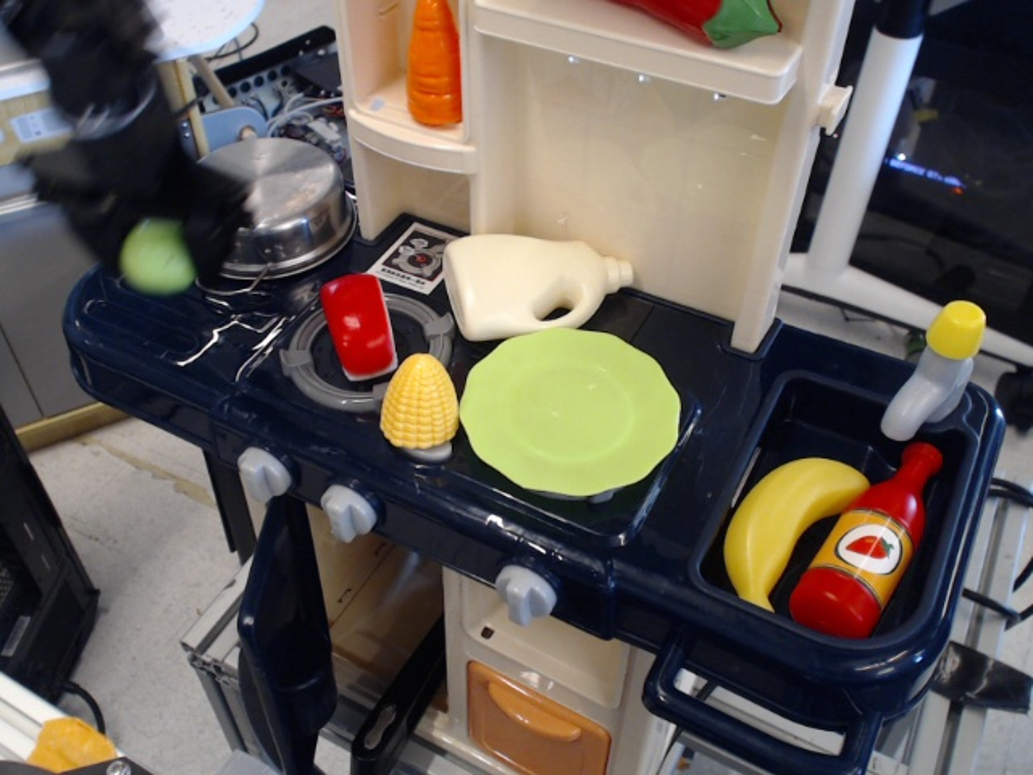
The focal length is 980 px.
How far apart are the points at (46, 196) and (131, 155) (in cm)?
6.8
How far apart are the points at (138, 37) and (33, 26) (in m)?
0.036
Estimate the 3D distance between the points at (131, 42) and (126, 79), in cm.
1.8
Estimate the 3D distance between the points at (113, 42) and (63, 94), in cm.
3.2
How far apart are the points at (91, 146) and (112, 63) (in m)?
0.048
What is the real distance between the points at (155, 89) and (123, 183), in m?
0.043
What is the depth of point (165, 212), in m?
0.445
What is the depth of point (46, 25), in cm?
35.9
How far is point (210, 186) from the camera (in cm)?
42.6
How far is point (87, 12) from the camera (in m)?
0.364
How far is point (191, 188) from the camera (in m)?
0.425
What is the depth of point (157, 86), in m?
0.411
